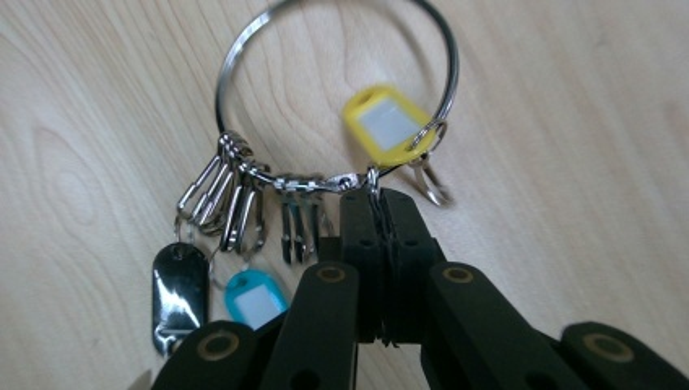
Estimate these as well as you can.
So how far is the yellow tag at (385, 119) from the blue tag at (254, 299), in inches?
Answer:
~3.3 in.
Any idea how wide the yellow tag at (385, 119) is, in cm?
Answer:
~2.6 cm.
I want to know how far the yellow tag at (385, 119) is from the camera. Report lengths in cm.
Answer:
~13.7 cm.
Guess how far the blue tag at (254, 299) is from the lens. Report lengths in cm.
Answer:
~13.1 cm.
